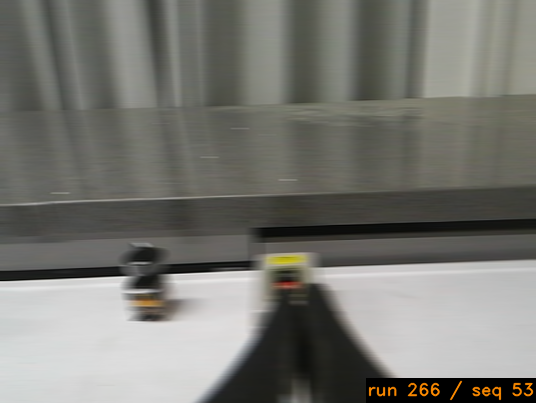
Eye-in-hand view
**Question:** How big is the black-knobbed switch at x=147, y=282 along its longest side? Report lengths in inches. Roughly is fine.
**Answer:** 3 inches

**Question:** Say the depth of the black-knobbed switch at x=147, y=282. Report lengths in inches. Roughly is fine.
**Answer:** 17 inches

